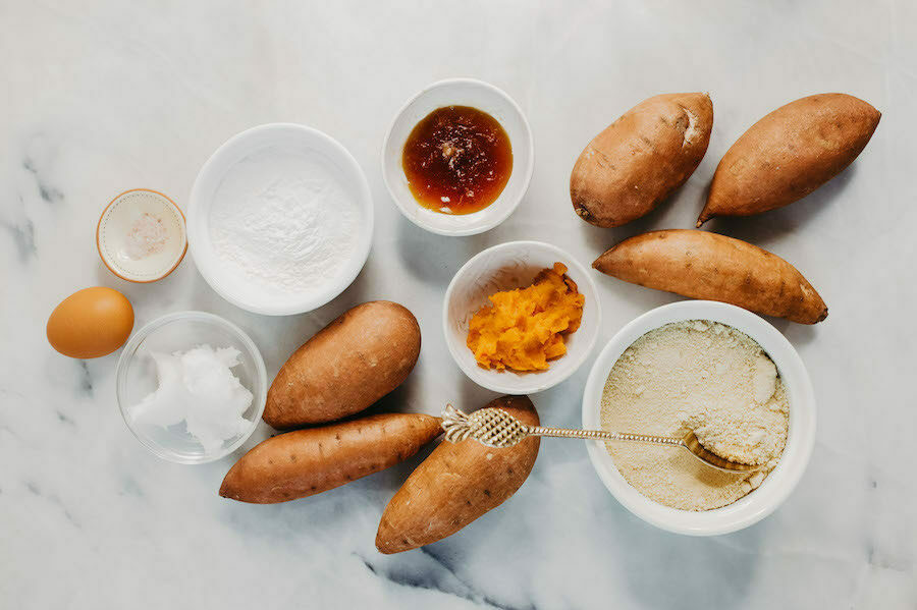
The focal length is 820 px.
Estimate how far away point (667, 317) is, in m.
0.511
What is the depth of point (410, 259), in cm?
56.5
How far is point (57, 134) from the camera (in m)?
0.572
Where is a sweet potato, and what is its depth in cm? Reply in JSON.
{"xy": [714, 272], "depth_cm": 51.7}
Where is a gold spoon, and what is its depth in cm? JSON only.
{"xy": [516, 432], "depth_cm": 47.5}
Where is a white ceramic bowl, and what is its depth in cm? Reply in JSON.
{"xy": [791, 451], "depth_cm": 51.2}
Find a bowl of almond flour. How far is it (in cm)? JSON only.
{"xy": [709, 402], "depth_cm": 51.9}
